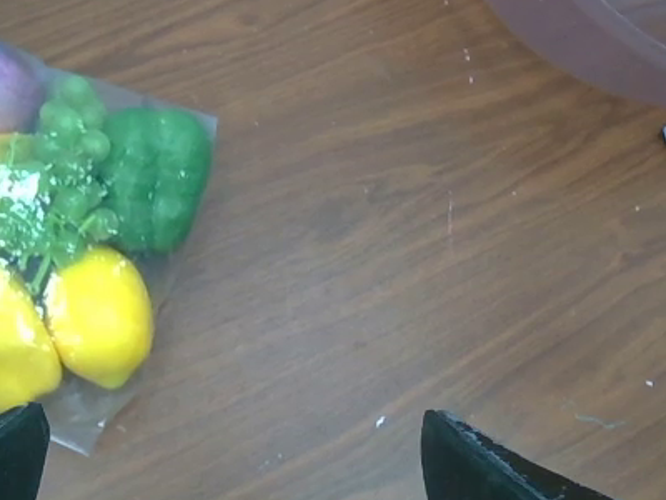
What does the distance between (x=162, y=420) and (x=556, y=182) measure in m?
0.352

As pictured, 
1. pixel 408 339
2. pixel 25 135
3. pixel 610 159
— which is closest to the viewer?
pixel 25 135

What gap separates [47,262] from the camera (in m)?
0.349

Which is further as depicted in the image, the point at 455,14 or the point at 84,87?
the point at 455,14

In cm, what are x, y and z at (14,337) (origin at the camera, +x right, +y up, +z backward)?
(-17.0, -4.6, -32.9)

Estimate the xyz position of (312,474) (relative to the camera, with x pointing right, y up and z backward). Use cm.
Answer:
(-1.4, -14.8, -41.9)

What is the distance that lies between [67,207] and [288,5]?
0.864 ft

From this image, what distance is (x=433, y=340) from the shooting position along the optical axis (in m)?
0.469

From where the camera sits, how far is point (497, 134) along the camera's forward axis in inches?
21.01

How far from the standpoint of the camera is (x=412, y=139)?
1.686ft

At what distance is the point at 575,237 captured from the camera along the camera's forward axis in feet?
1.717

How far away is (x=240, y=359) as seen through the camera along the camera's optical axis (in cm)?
43.1

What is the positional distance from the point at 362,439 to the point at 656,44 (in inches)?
13.29

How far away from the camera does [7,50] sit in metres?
0.378

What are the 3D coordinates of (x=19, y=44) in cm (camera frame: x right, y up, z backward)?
(-22.5, 14.8, -45.9)

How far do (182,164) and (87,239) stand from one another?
72 mm

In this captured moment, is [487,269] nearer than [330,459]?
No

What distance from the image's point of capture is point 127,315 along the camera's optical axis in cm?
36.1

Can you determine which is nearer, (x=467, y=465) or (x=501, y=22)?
(x=467, y=465)

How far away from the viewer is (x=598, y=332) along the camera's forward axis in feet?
1.651

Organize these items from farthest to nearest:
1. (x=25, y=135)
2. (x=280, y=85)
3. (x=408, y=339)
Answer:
(x=280, y=85)
(x=408, y=339)
(x=25, y=135)

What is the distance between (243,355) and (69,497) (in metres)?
0.143

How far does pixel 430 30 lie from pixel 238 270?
0.841 ft
